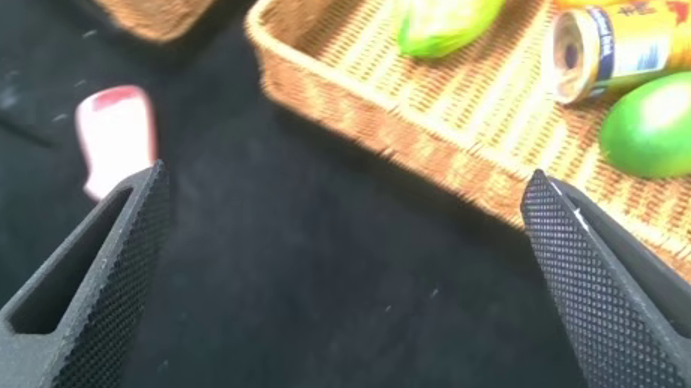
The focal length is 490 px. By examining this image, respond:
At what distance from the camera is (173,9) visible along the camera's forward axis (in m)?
0.417

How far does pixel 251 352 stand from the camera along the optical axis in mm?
317

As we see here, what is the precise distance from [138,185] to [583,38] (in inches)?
12.62

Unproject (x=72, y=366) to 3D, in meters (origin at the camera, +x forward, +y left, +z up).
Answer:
(0.073, 0.043, -0.027)

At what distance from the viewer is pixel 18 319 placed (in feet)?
0.251

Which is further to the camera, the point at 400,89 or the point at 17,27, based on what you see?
the point at 17,27

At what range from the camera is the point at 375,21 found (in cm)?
43.1

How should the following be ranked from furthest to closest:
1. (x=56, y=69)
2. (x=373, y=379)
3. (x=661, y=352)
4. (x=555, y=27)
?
(x=56, y=69) → (x=555, y=27) → (x=373, y=379) → (x=661, y=352)

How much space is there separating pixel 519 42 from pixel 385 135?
0.151 meters

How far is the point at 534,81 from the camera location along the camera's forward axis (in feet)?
1.302

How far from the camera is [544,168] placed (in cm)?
36.4

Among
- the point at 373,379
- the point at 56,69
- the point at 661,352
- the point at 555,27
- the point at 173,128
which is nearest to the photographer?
the point at 661,352

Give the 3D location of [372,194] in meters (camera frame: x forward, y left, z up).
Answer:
(0.366, -0.019, 0.000)

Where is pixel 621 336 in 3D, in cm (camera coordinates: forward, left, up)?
(9.0, -4.9, -2.6)

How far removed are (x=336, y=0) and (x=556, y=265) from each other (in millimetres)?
379

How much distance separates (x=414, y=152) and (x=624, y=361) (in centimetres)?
26.7

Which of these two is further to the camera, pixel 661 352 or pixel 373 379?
pixel 373 379

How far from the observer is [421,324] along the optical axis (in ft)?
1.064

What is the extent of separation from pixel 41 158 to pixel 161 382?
0.219m

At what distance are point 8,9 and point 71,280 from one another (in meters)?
0.515

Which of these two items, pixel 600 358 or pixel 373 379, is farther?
pixel 373 379

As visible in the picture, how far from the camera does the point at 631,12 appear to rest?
13.29 inches

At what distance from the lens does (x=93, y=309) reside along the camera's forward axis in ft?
0.266
